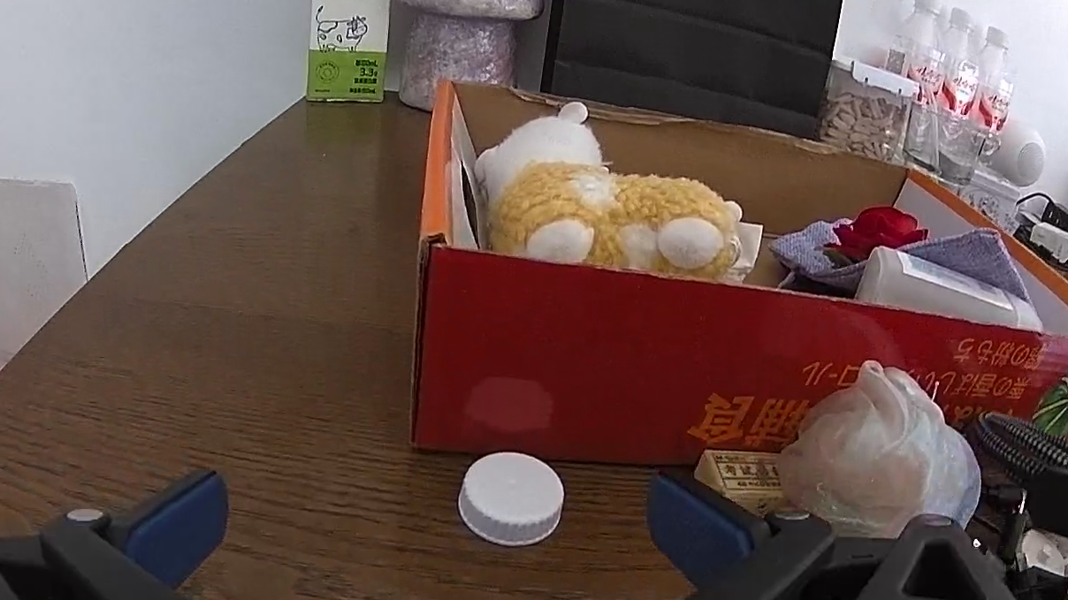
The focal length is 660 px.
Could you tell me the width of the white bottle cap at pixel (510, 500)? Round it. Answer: About 0.03 m across.
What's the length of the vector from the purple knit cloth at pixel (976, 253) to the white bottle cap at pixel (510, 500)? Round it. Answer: I get 0.21 m.
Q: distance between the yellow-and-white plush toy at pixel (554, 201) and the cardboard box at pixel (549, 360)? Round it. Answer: Just about 0.09 m.
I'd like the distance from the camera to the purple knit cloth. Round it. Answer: Its depth is about 0.20 m.
